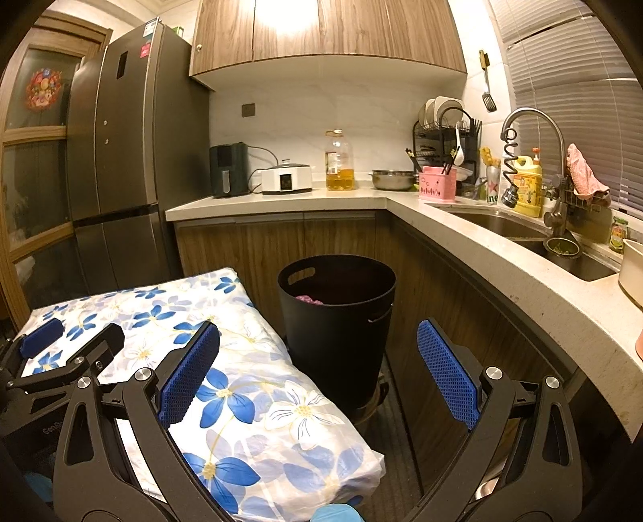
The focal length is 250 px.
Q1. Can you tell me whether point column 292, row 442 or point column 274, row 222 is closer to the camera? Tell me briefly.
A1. That would be point column 292, row 442.

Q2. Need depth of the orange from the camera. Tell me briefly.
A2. I can't see the orange here.

